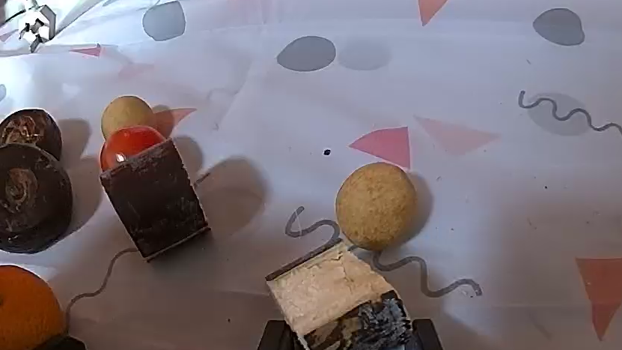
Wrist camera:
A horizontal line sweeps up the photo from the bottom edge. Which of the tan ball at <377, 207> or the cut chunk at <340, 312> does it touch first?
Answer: the cut chunk
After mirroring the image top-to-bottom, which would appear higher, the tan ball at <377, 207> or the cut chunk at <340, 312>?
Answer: the cut chunk
